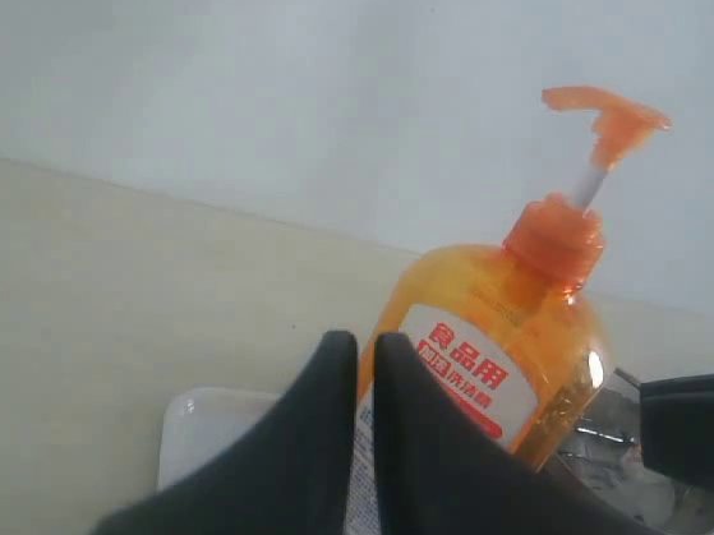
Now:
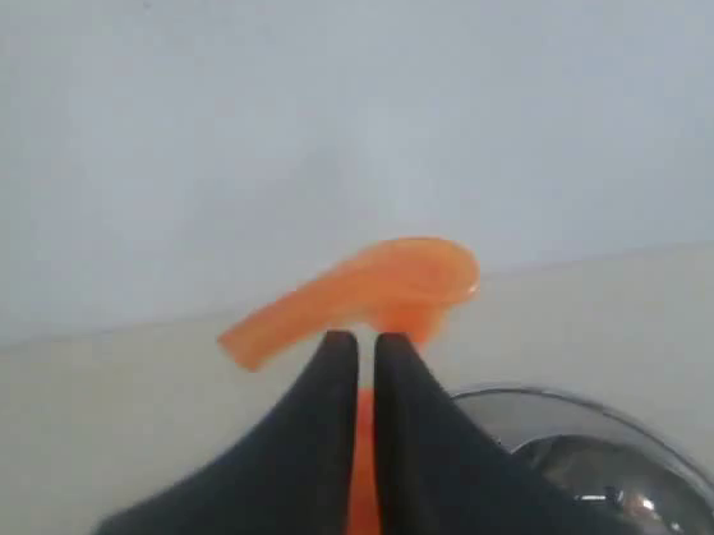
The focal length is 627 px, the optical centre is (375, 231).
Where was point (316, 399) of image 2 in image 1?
on the gripper
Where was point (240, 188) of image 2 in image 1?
[372, 128]
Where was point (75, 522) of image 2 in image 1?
[192, 329]
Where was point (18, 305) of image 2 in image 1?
[169, 164]
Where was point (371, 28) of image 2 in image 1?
[524, 30]
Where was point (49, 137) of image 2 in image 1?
[249, 35]
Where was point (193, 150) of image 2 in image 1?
[350, 83]
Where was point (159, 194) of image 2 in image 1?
[309, 111]
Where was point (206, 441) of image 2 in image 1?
[294, 312]
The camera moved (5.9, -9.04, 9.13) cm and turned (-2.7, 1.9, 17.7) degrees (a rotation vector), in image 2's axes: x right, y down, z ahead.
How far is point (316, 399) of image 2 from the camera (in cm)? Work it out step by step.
In image 1: it moves with the camera, so can't triangulate
Estimated depth ≈ 8.8 cm
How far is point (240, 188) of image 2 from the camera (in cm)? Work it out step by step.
In image 1: (372, 128)
Lens distortion: small
Without the rotation = (372, 128) rotated by (2.7, -1.9, -17.7) degrees = (315, 107)
Disparity in y = 107 - 188 = -81 px
Pixels from centre = 107 - 231 = -124 px
Depth = (focal length * move down - pixels from centre * move ahead) / disparity = (627 * (-9.04) - (-124) * 9.13) / (-81) = (-5668.08 - (-1132.12)) / (-81) = -4535.96 / (-81) = 56.0 cm
